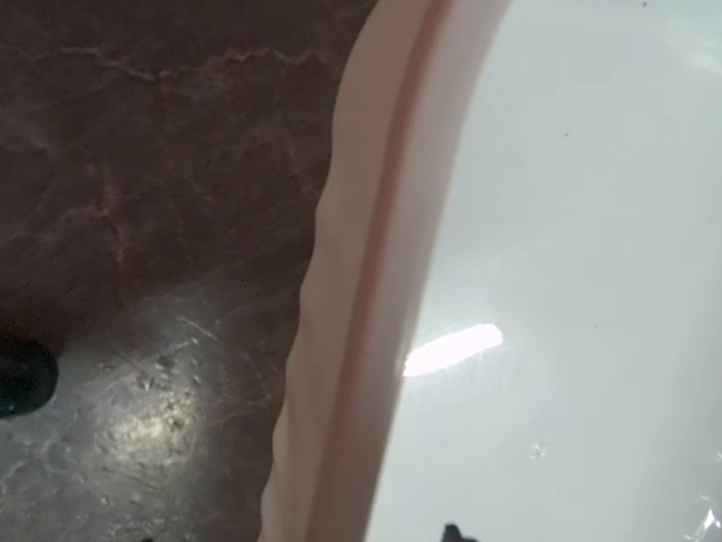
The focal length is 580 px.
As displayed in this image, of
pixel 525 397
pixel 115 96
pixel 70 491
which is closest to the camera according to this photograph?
pixel 115 96

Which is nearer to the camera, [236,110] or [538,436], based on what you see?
[236,110]

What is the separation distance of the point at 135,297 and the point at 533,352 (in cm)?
9.3

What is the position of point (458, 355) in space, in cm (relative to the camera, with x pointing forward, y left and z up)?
(14.2, -2.2, -1.8)

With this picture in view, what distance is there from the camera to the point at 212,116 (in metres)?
0.110

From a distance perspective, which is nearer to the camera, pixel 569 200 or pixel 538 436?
pixel 569 200

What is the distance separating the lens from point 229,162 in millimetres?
114

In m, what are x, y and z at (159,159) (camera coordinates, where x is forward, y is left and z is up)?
(0.109, 0.039, 0.020)

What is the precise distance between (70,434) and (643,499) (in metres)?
0.150

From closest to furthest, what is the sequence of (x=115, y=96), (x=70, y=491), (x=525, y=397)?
(x=115, y=96) → (x=70, y=491) → (x=525, y=397)

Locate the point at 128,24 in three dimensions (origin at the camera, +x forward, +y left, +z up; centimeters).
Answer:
(10.0, 4.2, 4.2)

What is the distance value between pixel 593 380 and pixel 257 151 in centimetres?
9.9

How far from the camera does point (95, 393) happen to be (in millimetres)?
120

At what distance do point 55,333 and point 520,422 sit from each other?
0.111m

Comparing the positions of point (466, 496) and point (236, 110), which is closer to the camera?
point (236, 110)

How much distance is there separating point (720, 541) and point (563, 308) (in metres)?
0.091

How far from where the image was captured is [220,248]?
0.119m

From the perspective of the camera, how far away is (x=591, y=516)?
16.9 cm

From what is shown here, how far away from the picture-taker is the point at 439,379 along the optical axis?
0.468ft

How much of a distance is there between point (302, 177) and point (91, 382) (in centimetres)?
6.0

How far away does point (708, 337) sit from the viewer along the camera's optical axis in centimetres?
15.8

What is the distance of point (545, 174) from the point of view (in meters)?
0.131

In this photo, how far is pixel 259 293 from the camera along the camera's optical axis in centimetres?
12.4
